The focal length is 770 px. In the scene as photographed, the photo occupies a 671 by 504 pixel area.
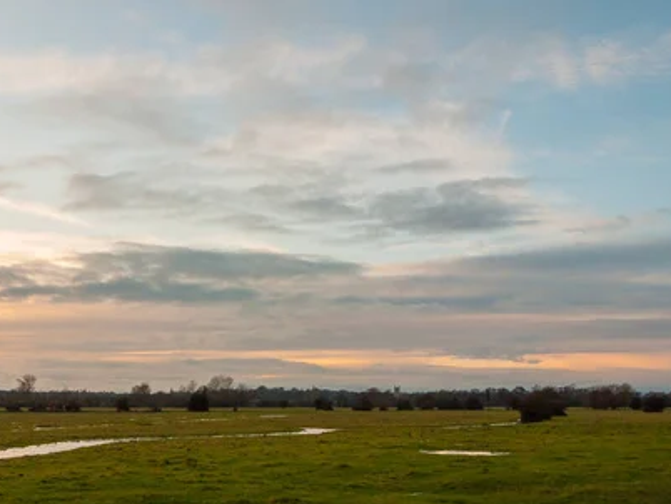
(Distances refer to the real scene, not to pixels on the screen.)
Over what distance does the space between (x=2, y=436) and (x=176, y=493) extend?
46.3 m

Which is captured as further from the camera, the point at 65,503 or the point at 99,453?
the point at 99,453

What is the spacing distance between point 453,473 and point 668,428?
4105 cm

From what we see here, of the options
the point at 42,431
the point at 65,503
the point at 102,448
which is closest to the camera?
the point at 65,503

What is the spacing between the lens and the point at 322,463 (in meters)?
39.8

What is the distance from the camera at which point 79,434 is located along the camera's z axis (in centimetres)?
6991

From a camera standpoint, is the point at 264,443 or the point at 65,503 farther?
the point at 264,443

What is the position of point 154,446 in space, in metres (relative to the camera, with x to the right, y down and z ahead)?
(-12.75, 13.74, 53.20)

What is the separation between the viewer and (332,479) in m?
33.6

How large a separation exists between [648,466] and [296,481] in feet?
58.6

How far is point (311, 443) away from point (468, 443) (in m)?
11.2

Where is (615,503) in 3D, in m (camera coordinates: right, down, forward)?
(10.00, 9.05, 28.07)

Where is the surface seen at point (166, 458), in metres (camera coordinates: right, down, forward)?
(-9.45, 11.54, 42.17)

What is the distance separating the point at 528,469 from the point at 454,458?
6.35 metres

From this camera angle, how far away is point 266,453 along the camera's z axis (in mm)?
45982

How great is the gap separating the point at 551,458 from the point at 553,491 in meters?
12.3

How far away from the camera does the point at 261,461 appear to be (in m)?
40.6

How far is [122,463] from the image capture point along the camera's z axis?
1571 inches

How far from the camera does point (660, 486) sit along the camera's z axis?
3180 cm

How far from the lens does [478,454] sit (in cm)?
4455

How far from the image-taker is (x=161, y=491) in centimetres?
2895

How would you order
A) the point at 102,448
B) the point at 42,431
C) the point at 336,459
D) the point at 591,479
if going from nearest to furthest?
the point at 591,479 < the point at 336,459 < the point at 102,448 < the point at 42,431

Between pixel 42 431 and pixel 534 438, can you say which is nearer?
pixel 534 438
